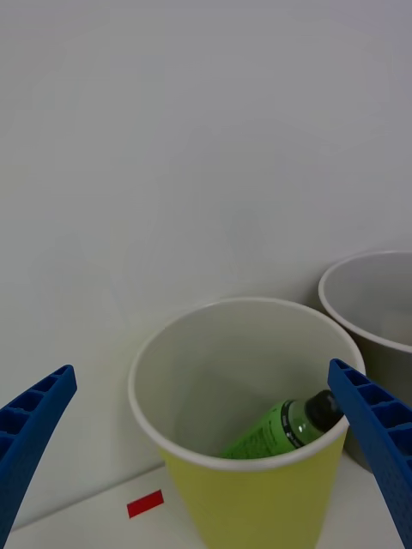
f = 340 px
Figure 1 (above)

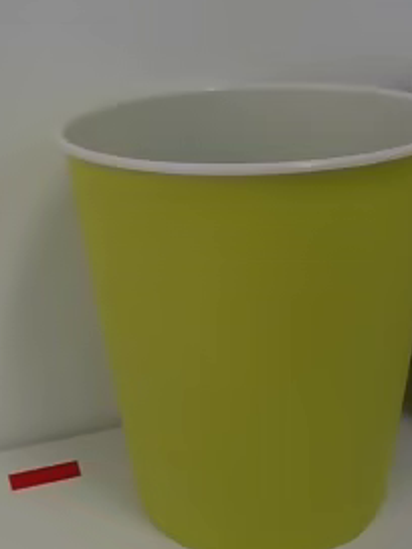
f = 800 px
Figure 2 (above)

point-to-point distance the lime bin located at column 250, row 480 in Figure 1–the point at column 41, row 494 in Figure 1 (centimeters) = 32.8
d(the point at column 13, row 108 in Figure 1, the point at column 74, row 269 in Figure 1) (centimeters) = 14.4
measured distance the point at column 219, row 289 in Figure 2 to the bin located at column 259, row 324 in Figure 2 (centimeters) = 2.6
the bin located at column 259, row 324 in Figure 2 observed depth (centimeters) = 36.4
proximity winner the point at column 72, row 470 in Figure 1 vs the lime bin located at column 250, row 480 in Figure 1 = lime bin located at column 250, row 480 in Figure 1
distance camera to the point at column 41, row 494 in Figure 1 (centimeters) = 42.0
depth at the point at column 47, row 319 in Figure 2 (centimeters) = 52.8
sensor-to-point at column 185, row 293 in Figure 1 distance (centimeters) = 38.0
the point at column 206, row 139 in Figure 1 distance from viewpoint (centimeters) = 32.7
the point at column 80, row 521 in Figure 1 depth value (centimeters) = 42.0
